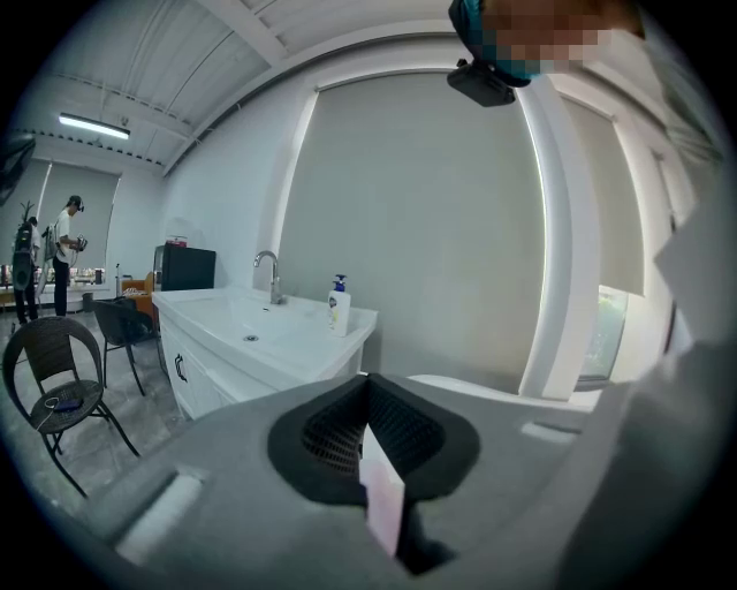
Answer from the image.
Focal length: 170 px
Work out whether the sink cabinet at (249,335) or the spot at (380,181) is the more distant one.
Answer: The spot at (380,181).
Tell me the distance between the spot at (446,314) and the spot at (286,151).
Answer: Around 54.4 inches.
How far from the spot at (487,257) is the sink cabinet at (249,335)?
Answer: Around 44.6 inches.
